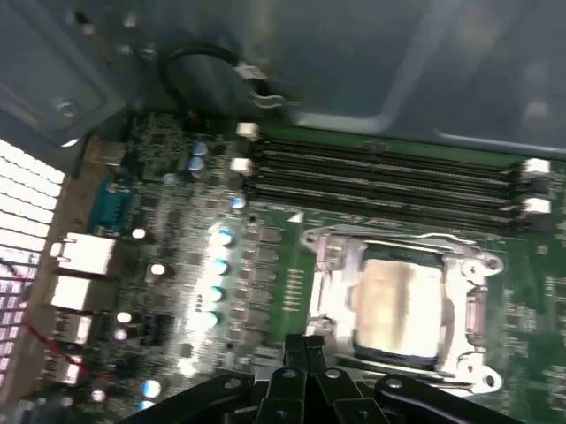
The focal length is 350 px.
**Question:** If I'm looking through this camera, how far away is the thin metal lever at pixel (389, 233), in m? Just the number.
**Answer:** 0.181

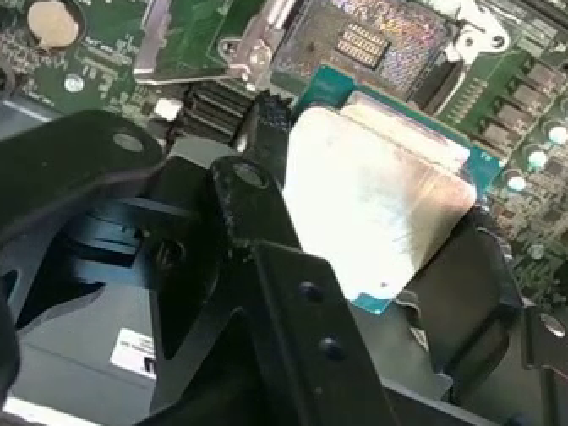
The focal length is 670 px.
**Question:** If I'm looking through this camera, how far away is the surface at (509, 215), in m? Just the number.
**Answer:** 0.313

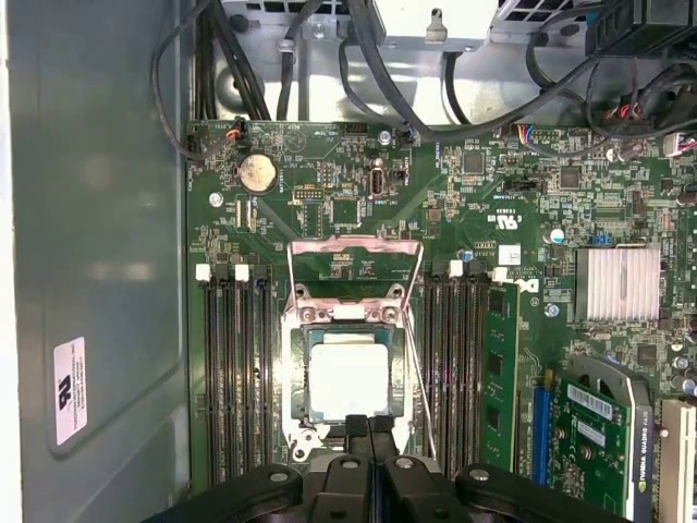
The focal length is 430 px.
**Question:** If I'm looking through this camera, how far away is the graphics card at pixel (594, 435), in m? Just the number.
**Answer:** 0.206

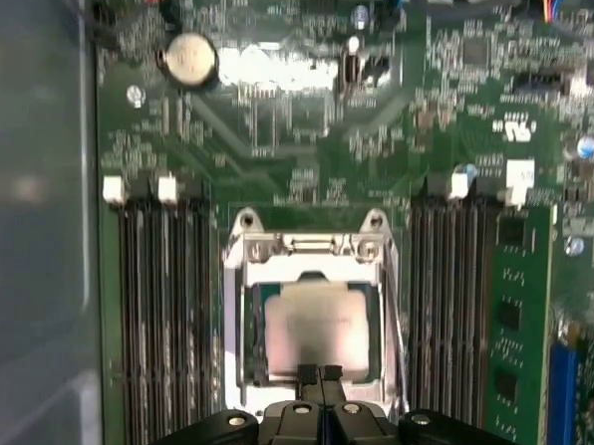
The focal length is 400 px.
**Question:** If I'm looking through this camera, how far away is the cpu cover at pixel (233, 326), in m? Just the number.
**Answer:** 0.169

